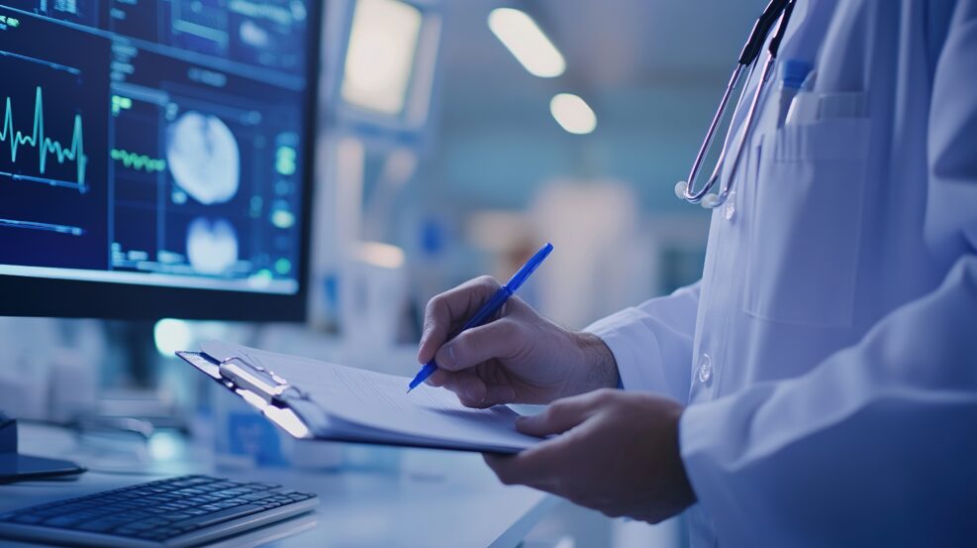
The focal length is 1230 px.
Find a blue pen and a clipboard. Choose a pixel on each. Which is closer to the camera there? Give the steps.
Blue pen: pixel (490, 307), depth ≈ 92.1 cm
Clipboard: pixel (325, 419), depth ≈ 69.1 cm
Comparison: 69.1 < 92.1
Closer: clipboard
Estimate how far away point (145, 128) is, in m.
0.957
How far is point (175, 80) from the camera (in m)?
0.982
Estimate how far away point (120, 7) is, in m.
0.926
